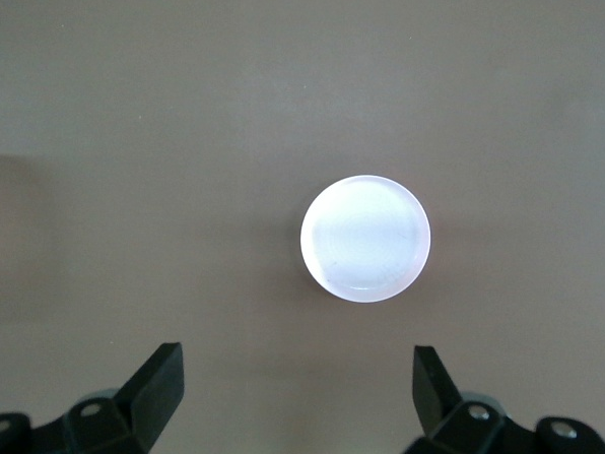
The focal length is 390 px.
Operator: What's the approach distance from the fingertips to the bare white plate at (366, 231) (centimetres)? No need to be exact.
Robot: approx. 41 cm
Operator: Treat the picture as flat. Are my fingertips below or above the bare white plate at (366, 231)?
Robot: below
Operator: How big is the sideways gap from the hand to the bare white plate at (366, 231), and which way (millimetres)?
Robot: 72 mm right
